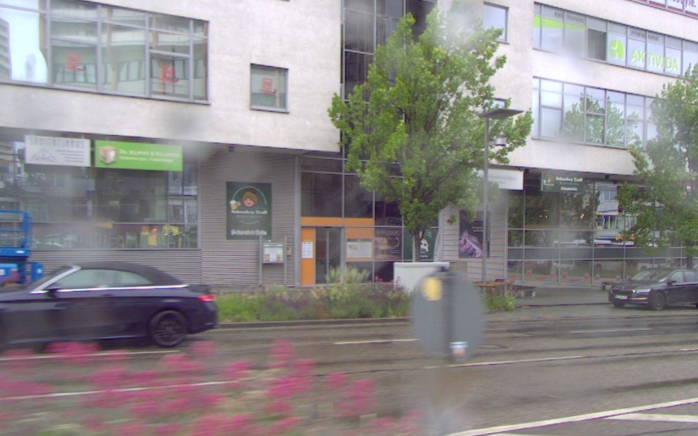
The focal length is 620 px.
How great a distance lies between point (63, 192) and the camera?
73.9 feet

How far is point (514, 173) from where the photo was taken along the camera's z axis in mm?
31071

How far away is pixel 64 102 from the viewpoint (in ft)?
69.0

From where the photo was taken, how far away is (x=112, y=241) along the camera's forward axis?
76.2 feet

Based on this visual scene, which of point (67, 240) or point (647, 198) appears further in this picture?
point (647, 198)

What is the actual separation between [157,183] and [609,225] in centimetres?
2591

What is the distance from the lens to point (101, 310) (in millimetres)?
9952

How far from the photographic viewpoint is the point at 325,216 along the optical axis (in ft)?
90.4

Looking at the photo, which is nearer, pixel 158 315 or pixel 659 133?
pixel 158 315

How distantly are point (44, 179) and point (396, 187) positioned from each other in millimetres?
12936

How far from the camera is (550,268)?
34319 millimetres

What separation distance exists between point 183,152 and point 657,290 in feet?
60.6

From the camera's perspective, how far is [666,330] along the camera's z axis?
1404 centimetres

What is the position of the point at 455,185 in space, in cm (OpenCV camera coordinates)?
(405, -120, 2404)

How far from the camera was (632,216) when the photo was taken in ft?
106

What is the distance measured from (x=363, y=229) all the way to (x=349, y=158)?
441 cm

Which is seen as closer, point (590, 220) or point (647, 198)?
point (647, 198)

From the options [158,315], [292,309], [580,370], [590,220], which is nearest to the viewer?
[580,370]

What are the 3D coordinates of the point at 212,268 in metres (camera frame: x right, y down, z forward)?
(-5.58, 1.98, 25.13)

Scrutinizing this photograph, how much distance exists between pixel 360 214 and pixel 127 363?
20.7 meters

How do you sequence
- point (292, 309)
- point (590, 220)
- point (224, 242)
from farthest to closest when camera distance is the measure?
point (590, 220) → point (224, 242) → point (292, 309)

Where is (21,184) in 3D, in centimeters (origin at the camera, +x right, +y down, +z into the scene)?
(-1162, -112, 2191)

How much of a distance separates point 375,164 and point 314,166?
5116 millimetres
